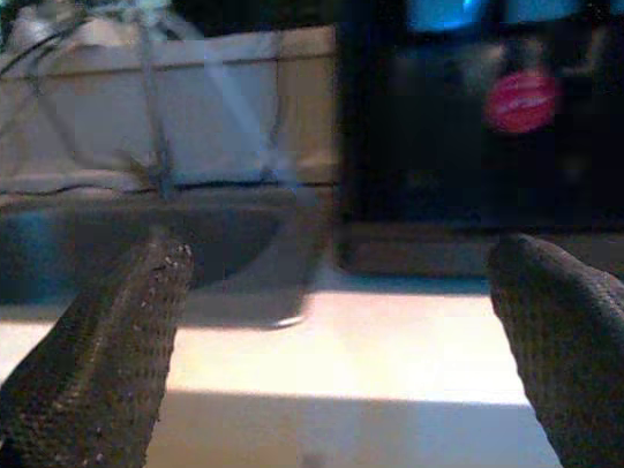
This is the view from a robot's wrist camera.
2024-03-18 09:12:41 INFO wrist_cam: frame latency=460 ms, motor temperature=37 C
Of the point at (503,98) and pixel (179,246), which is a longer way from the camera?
The point at (503,98).
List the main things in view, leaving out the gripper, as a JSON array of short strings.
["sink", "pale counter", "dark object with a pinkish-red oval mark", "dark cable"]
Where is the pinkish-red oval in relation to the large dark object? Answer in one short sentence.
The pinkish-red oval is on the front of the large dark object.
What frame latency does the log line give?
460 ms
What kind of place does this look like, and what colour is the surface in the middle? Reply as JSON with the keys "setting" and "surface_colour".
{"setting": "a counter with a sink", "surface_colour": "white or cream"}
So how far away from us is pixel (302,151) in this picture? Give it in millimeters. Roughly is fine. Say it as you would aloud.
Six hundred eighty-two millimetres.
